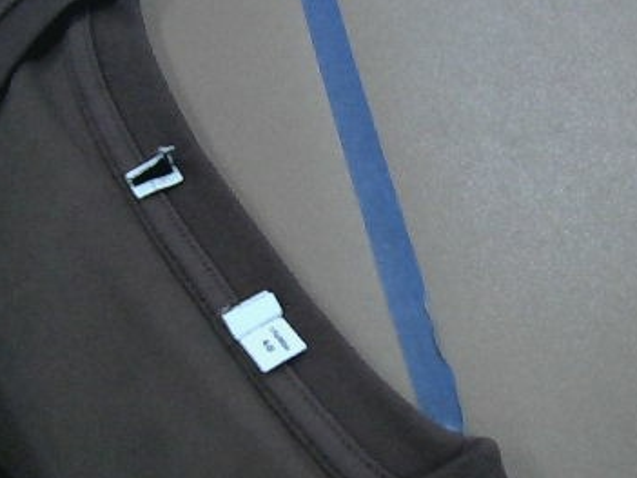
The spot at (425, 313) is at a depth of 7.9 in.
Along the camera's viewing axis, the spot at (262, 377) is 7.8 in out.
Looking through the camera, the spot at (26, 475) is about 7.7 in away.
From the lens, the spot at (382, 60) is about 9.3 in away.
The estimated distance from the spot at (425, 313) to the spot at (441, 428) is 1.1 in.
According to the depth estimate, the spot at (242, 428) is 7.6 in from the camera.
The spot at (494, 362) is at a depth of 7.6 in.
